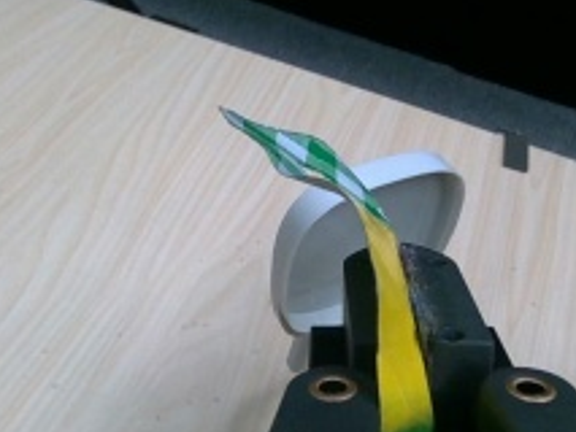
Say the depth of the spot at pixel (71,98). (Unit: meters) The camera is 0.473 meters from the spot at pixel (71,98).
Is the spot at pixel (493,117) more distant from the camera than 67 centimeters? Yes
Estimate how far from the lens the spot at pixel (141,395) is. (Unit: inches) About 12.5 inches from the camera.
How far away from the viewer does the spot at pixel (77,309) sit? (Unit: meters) I'd estimate 0.349 meters.
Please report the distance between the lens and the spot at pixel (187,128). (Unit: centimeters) Close to 46.3 centimeters.
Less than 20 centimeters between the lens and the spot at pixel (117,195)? No
